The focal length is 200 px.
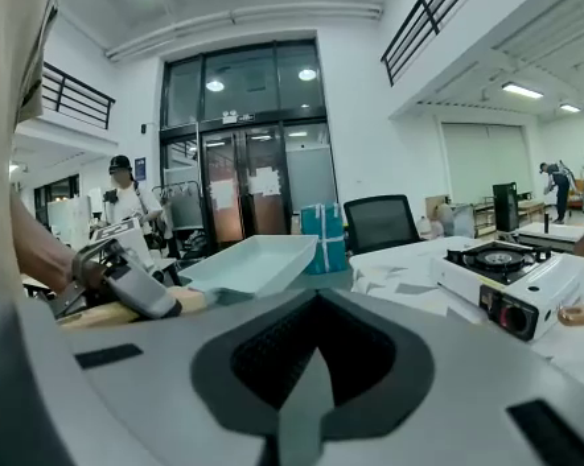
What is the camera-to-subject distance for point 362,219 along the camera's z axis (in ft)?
4.300

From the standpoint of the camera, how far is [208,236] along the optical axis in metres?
3.674

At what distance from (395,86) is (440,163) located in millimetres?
1746

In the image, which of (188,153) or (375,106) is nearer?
(375,106)

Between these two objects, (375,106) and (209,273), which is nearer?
(209,273)

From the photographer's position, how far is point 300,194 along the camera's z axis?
3.657 m

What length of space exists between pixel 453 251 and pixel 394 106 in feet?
11.643

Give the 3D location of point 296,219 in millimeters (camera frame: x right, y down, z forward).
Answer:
(72, -212, 3253)

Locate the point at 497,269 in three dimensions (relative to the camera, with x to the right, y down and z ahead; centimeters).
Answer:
(44.2, 10.8, 31.2)

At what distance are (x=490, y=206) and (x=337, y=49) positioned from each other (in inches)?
182.87

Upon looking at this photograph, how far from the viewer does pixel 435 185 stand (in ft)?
10.393

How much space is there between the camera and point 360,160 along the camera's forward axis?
320.7 cm

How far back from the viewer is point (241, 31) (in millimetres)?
2712

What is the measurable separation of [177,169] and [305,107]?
281.5 centimetres

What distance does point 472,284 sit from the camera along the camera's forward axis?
0.329 meters

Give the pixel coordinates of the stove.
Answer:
(509,275)

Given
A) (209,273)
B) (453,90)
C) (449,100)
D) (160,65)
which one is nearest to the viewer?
(209,273)

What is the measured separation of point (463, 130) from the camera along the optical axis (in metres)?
2.881
